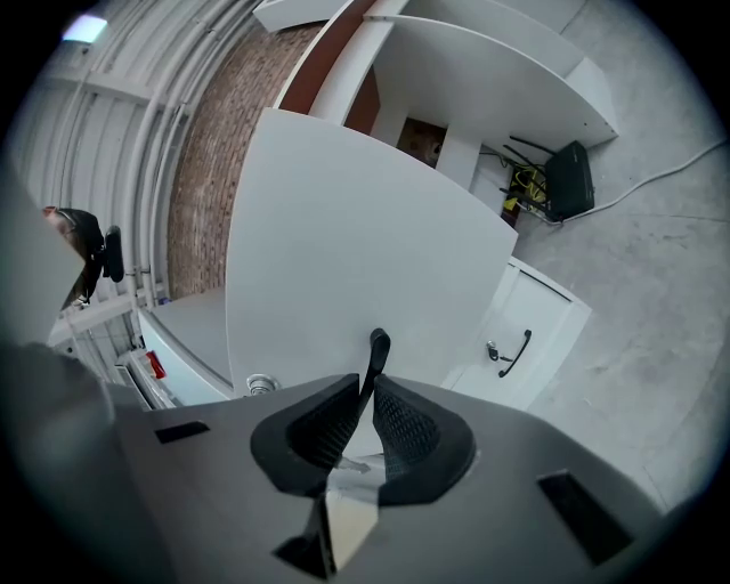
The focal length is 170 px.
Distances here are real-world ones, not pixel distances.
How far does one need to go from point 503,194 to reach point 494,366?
2.407 ft

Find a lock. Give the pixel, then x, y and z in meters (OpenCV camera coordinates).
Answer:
[261,383], at (-0.077, 0.068, 0.106)

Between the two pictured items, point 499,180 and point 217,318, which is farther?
point 217,318

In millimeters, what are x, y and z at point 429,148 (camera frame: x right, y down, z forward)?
(284, -642, 620)

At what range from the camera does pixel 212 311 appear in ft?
2.309

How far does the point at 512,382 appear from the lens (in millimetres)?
299

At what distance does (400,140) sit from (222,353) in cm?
116.9

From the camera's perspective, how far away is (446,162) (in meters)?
0.534

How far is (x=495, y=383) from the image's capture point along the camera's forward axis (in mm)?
306

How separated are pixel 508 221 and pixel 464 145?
14.76 inches

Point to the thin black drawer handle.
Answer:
[378, 346]

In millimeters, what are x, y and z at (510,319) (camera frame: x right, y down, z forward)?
(275, 56, 270)

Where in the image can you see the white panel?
(342, 238)

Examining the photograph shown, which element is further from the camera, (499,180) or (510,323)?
(499,180)

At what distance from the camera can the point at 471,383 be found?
316 mm

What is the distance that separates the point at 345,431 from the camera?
0.081m

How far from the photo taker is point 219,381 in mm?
418

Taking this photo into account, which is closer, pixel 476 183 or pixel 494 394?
pixel 494 394

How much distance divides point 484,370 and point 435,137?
904mm

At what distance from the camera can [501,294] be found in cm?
26.3
